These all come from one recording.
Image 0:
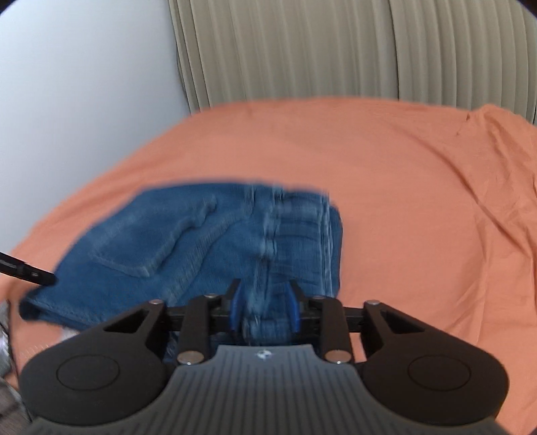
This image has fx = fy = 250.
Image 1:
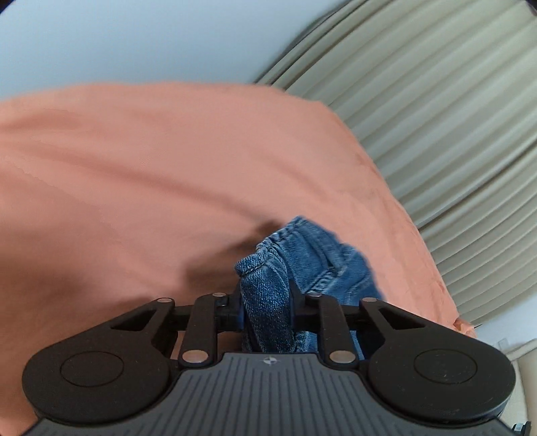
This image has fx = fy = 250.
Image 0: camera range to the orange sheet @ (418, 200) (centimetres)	36
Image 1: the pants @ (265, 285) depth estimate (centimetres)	13
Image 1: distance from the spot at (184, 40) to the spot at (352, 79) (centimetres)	86
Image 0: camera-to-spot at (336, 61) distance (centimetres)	113
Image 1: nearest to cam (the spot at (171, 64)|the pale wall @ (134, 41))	pale wall @ (134, 41)
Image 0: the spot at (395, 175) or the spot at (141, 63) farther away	spot at (141, 63)
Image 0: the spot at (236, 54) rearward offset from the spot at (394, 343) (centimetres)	117
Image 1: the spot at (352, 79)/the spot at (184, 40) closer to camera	spot at (184, 40)
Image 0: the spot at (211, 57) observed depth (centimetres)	126
